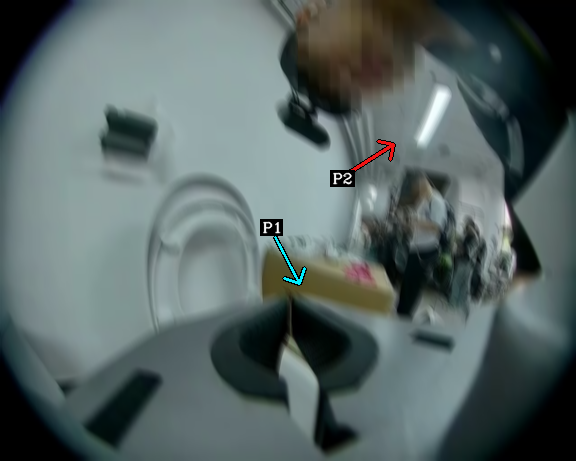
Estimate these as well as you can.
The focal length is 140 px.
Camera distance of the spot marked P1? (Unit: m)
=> About 0.81m
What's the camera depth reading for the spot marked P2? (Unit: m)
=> About 2.20m
